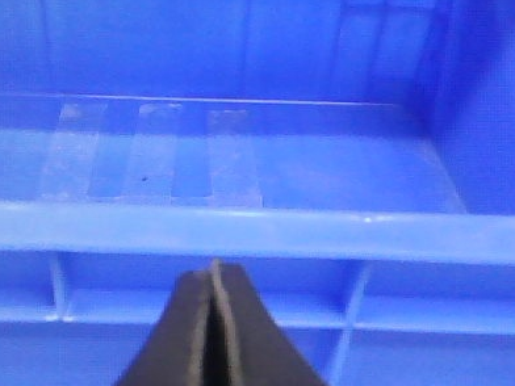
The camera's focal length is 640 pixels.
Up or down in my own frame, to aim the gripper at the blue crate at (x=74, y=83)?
Down
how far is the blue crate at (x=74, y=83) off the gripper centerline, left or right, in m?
Left: 0.089 meters
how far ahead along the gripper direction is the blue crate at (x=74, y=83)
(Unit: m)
0.335 meters
